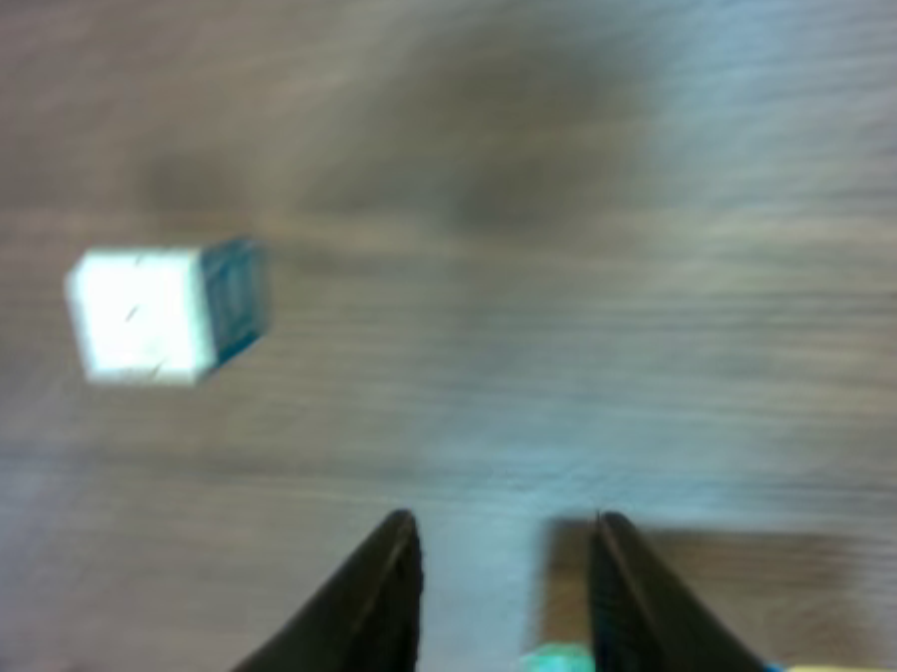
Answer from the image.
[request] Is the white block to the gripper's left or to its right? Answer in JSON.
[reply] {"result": "left"}
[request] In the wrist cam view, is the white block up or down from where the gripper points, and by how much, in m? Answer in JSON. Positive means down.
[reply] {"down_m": -0.010}
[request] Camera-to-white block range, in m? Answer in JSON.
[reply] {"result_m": 0.152}
